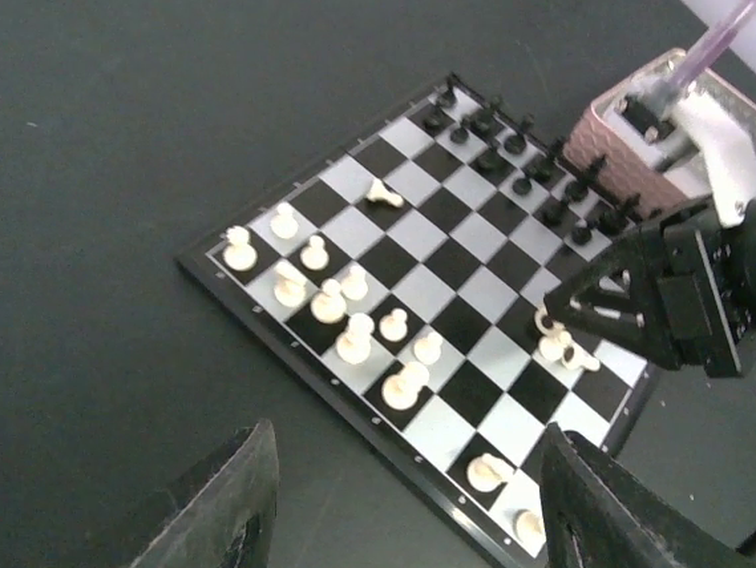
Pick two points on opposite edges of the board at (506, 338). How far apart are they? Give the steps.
Real size ≈ 27.3 cm
Edges: (320, 160), (619, 445)
Size in pixels = sqrt((619 - 320)^2 + (445 - 160)^2) = 413 px
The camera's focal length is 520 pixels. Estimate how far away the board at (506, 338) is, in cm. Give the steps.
Distance from the camera = focal length * real size / size in pixels = 520 * 27.3 / 413 = 34.4 cm
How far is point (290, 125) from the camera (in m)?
0.401
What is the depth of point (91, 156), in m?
0.348
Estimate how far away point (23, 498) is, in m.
0.249
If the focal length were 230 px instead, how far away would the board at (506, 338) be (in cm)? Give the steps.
Distance from the camera = focal length * real size / size in pixels = 230 * 27.3 / 413 = 15.2 cm
